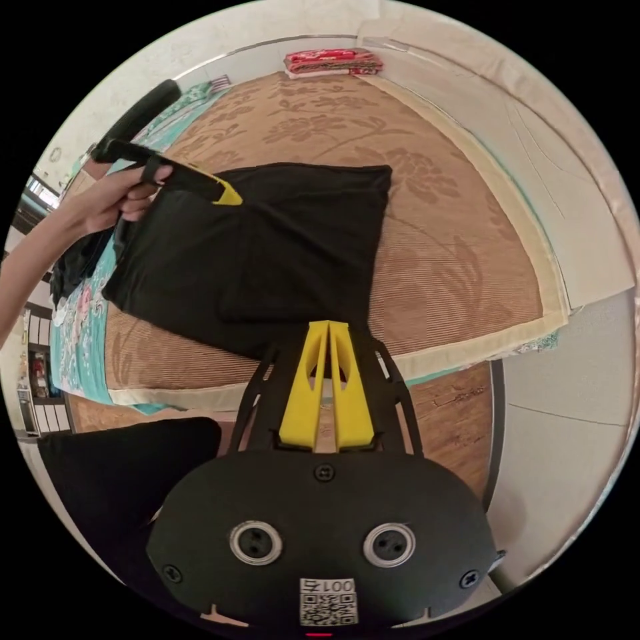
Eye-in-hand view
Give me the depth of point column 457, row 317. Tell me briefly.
About 7.7 inches from the camera.

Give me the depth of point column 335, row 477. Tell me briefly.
About 1.7 inches from the camera.

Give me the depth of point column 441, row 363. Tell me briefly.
About 7.6 inches from the camera.

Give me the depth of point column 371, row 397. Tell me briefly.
About 2.8 inches from the camera.

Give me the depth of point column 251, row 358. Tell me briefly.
About 8.0 inches from the camera.

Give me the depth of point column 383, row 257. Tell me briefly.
About 8.4 inches from the camera.

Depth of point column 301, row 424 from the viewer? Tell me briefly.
Looks like 2.5 inches.

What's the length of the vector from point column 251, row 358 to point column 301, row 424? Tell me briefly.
My estimate is 6.2 inches.

